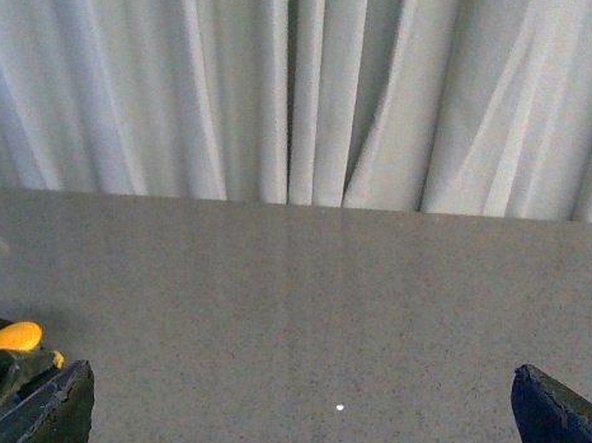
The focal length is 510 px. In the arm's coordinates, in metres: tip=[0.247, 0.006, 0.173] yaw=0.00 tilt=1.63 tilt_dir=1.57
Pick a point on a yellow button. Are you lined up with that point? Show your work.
Yellow button: pixel (20, 335)
Where the gripper would land if it went straight down: below the picture
Gap right in the picture ≈ -0.185 m
Gap up in the picture ≈ 0.220 m
Picture right, in the arm's axes = (cos(yaw), sin(yaw)) = (cos(0.00), sin(0.00)) = (1.000, 0.000)
Picture up, in the arm's axes = (-sin(yaw), cos(yaw)) = (0.000, 1.000)
Move = gap right × picture right + gap up × picture up = -0.185 × (1.000, 0.000) + 0.220 × (0.000, 1.000) = (-0.185, 0.220) m
Target = tip + move = (0.247, 0.006) + (-0.185, 0.220) = (0.062, 0.226) m
Length of the move = √((-0.185)² + 0.220²) = 0.287 m
Lined up (within 0.02 m)? 0.287 ≥ 0.02, so no
